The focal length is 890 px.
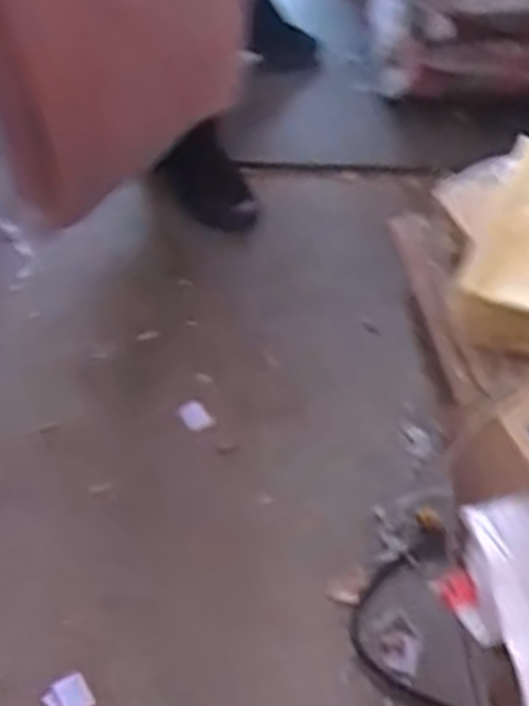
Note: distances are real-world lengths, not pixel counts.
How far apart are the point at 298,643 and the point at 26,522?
368 millimetres

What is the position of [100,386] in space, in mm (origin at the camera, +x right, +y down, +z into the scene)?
(-225, 45, 1230)

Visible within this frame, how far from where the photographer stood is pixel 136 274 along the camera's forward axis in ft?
4.469

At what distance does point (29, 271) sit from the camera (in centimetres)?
138.7

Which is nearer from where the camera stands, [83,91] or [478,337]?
[83,91]

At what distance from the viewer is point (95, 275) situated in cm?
140.4

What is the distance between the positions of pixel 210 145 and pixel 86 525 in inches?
29.94

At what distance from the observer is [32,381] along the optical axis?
1.228 meters

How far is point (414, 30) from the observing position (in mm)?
1510

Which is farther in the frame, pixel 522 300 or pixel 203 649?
pixel 203 649

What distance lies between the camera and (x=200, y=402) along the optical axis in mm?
1204

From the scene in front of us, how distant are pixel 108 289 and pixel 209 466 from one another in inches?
14.14

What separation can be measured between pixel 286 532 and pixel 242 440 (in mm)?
149

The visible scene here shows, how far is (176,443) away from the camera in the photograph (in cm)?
116.3

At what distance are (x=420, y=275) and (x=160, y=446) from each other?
19.95 inches

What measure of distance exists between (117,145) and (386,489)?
598mm

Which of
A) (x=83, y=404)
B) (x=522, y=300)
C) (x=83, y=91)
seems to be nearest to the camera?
(x=83, y=91)

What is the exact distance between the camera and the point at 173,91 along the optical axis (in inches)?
25.13

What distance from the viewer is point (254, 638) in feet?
3.220

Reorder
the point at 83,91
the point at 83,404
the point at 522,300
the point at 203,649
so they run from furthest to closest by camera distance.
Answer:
1. the point at 83,404
2. the point at 203,649
3. the point at 522,300
4. the point at 83,91

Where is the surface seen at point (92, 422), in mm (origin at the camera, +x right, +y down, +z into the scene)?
(-228, 92, 1196)

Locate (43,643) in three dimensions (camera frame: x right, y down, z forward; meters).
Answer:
(-0.243, 0.319, 0.994)
